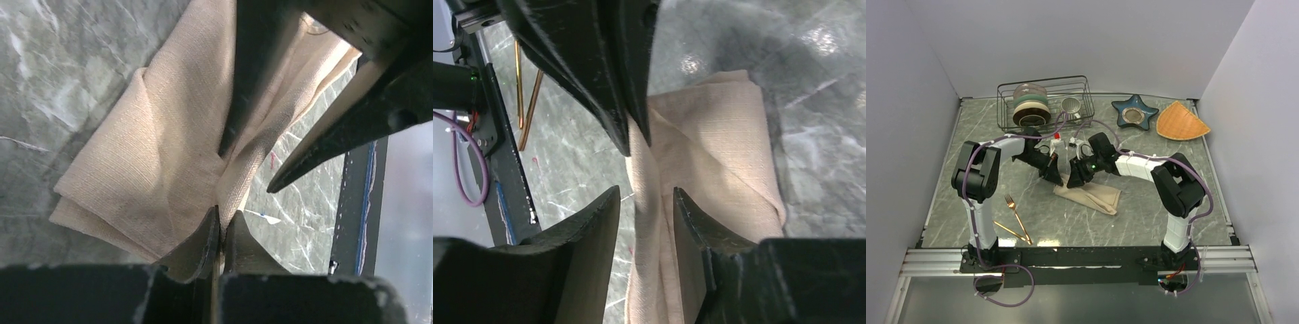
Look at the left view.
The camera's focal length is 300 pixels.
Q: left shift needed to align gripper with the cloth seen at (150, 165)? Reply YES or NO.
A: YES.
